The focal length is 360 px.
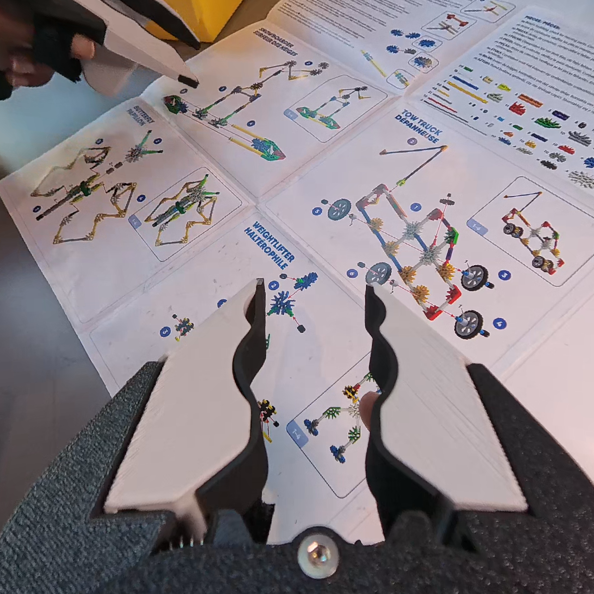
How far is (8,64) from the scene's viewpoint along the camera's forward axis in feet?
0.970

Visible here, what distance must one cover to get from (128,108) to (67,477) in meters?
0.359

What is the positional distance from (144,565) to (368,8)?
439 millimetres

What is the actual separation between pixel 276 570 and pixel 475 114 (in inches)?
12.12

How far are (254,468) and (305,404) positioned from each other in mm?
122

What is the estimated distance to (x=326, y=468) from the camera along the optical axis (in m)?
0.170

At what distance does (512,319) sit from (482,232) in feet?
0.194

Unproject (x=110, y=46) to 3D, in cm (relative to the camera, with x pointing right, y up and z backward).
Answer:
(-12.3, 16.5, -26.6)

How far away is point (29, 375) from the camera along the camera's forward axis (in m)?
0.229

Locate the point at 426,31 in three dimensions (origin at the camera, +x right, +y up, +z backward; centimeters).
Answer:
(11.3, 22.4, -32.2)

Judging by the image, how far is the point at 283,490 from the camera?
16.9 cm

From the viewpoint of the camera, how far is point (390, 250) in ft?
0.736

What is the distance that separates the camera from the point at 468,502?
0.191ft

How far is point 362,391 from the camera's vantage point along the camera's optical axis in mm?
185

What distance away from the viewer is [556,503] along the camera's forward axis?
0.057 m

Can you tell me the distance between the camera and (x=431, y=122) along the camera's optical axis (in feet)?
0.888

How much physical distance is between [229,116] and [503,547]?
0.334 m

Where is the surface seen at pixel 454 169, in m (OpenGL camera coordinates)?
(0.108, 0.084, -0.246)
